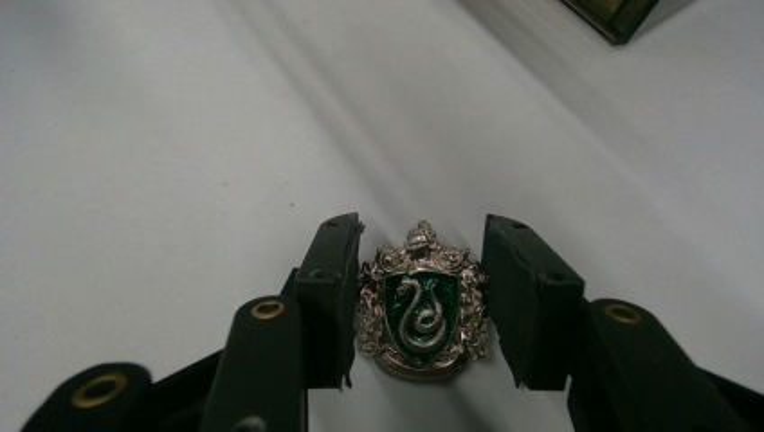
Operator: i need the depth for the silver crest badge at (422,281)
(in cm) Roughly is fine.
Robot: ~9 centimeters
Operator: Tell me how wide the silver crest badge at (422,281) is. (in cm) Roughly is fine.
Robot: ~3 centimeters
